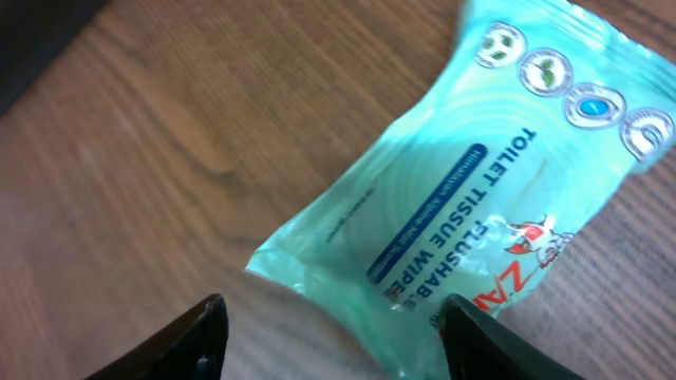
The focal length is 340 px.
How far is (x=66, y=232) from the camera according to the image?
0.574ft

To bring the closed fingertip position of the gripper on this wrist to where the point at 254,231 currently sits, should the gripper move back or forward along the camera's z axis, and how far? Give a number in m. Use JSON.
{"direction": "forward", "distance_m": 0.051}

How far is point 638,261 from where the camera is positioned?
4.25 inches

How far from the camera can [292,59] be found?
154mm

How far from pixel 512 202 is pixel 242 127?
11.5 centimetres

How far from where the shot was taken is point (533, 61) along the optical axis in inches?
3.90

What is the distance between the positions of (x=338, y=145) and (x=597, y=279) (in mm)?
101

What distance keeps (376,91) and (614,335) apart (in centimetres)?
11.6

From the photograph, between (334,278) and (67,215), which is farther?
(67,215)

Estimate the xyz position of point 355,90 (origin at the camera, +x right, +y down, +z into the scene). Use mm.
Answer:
(9, -41, 143)

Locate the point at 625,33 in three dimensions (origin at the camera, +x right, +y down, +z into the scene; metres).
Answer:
(0.102, -0.054, 0.119)

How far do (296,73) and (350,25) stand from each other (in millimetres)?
31

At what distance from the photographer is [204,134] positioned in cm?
16.1

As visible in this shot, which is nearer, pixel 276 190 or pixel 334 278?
pixel 334 278

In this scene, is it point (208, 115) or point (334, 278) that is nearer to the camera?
point (334, 278)

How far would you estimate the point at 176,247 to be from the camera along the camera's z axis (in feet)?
0.509

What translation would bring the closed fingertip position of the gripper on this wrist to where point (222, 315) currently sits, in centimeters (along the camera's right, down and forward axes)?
(-3.0, -0.1, -0.3)

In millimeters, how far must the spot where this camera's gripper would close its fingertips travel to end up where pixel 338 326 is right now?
40

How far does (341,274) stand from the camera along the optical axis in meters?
0.103

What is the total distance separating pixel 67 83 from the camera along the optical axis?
0.191 metres

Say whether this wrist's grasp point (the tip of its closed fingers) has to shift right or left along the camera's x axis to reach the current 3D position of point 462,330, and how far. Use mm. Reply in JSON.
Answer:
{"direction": "right", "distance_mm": 31}

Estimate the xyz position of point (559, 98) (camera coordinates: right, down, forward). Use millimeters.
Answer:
(63, -25, 95)

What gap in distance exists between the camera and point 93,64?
18.8cm

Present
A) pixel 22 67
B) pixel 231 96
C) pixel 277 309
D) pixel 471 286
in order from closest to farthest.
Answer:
pixel 471 286 → pixel 277 309 → pixel 231 96 → pixel 22 67

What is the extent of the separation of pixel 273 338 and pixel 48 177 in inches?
6.08

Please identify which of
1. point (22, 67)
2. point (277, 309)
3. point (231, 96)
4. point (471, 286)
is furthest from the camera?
point (22, 67)

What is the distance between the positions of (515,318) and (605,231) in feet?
0.134
